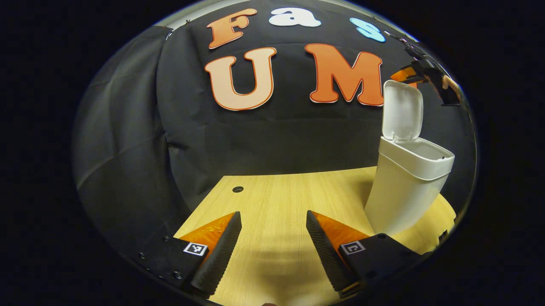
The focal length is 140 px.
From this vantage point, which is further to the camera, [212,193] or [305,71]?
[212,193]

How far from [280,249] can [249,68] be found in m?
0.675

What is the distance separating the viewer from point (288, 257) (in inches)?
9.48

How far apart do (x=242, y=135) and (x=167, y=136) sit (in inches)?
13.26

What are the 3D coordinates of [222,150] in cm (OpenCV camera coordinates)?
(-22.9, -3.1, 60.1)

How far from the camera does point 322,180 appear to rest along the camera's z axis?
54.7 centimetres

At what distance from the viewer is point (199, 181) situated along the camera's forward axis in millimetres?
619

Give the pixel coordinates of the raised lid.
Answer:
(403,110)

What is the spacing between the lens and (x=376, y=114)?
1.423ft

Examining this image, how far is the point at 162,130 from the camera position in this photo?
41.8cm

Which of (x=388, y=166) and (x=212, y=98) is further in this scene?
(x=212, y=98)

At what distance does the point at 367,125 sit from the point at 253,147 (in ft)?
1.691

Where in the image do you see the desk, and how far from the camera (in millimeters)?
[272,199], 476 millimeters

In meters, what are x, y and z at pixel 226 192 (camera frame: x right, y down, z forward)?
(-0.196, 0.180, 0.547)

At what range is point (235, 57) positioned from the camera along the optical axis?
0.391m

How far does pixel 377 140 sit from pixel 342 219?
0.435m

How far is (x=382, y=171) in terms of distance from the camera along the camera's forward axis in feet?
0.855

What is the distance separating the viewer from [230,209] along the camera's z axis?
1.447ft

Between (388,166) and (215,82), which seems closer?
(388,166)
